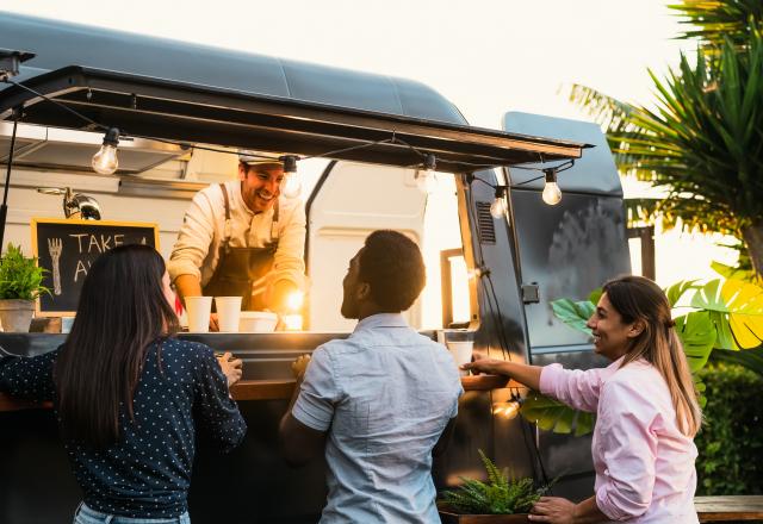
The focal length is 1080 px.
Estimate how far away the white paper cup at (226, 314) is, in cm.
412.9
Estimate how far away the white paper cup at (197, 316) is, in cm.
403.1
